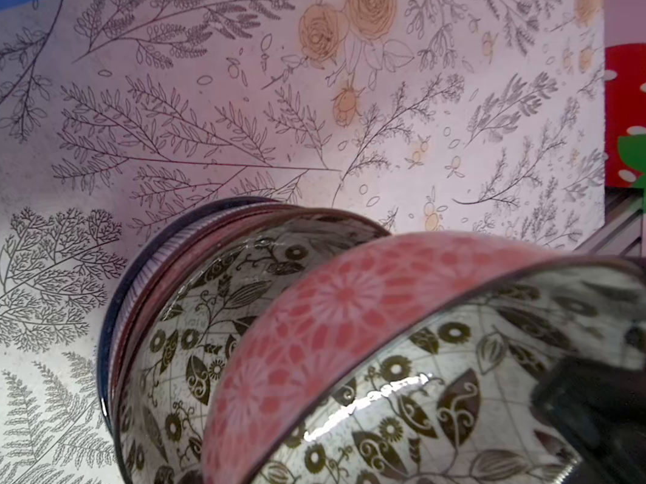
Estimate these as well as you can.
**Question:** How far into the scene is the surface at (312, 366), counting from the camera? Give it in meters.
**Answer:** approx. 0.08 m

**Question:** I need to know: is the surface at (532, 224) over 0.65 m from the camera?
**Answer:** no

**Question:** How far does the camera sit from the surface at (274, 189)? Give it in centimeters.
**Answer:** approx. 23 cm

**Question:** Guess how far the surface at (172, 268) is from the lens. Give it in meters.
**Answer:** approx. 0.12 m

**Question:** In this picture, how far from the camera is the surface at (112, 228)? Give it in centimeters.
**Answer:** approx. 17 cm

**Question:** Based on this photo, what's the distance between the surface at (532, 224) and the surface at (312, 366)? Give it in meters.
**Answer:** approx. 0.37 m

